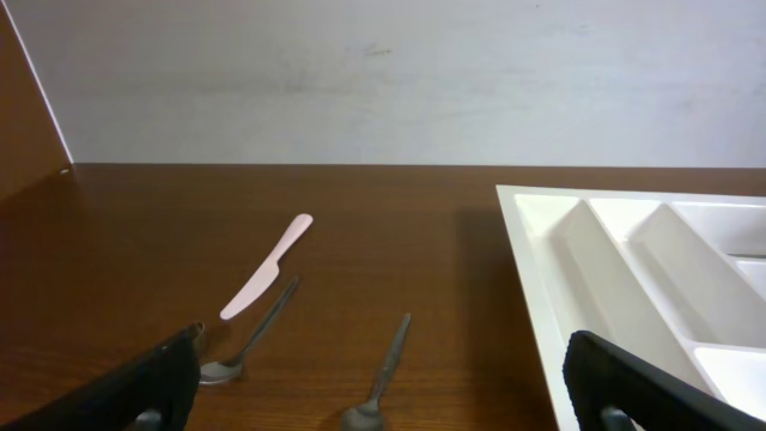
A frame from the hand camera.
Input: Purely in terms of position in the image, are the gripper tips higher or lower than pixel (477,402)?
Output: higher
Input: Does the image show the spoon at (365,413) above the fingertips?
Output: no
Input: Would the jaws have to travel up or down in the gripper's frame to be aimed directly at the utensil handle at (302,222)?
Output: down
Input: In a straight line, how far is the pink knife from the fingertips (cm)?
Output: 30.8
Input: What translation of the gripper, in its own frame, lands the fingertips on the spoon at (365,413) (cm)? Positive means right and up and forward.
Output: (-1.2, -15.8, 10.2)
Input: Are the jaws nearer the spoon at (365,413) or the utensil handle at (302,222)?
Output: spoon
